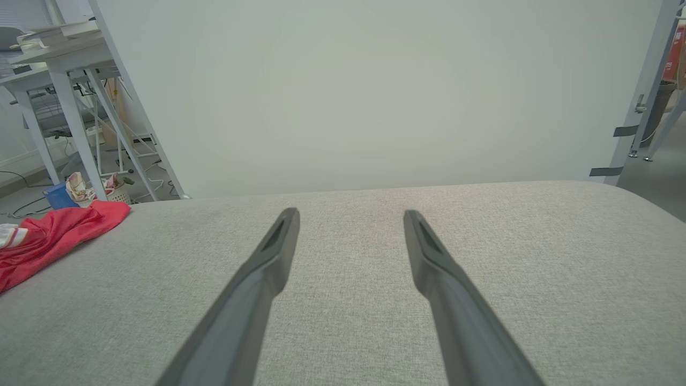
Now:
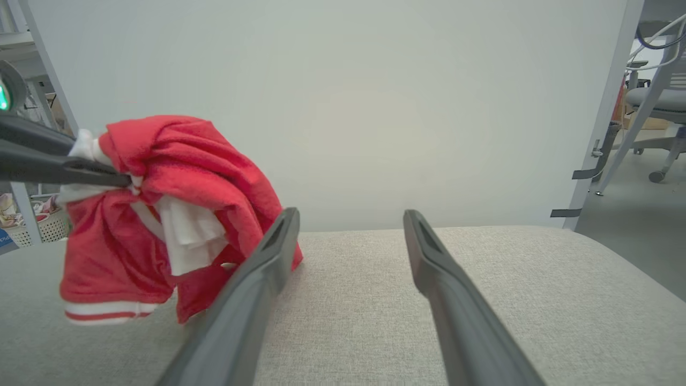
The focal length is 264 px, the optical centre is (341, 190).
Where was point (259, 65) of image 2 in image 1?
[302, 37]
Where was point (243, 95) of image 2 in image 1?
[287, 67]
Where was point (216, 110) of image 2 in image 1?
[263, 83]
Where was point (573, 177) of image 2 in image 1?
[615, 134]
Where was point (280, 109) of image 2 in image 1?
[321, 79]
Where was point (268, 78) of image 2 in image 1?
[310, 49]
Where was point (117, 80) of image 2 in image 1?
[174, 60]
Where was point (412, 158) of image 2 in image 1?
[448, 120]
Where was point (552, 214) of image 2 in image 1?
[591, 173]
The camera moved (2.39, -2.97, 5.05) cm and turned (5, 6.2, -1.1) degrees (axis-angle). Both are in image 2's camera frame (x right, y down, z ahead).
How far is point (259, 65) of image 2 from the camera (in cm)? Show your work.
Same point in image 1: (302, 37)
Lens distortion: small
Without the rotation = (302, 37) rotated by (-5, -6.2, 1.1) degrees = (277, 63)
Disparity in x = 277 - 259 = 18 px
Pixels from centre = 277 - 341 = -64 px
Depth = (focal length · move right - pixels from centre · move ahead) / disparity = (264 · 2.39 - (-64) · 5.05) / 18 = (630.96 - (-323.2)) / 18 = 954.16 / 18 = 53.0 cm
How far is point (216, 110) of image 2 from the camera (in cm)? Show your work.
Same point in image 1: (263, 83)
Lens distortion: small
Without the rotation = (263, 83) rotated by (-5, -6.2, 1.1) degrees = (236, 104)
Disparity in x = 236 - 216 = 20 px
Pixels from centre = 236 - 341 = -105 px
Depth = (focal length · move right - pixels from centre · move ahead) / disparity = (264 · 2.39 - (-105) · 5.05) / 20 = (630.96 - (-530.25)) / 20 = 1161.21 / 20 = 58.1 cm
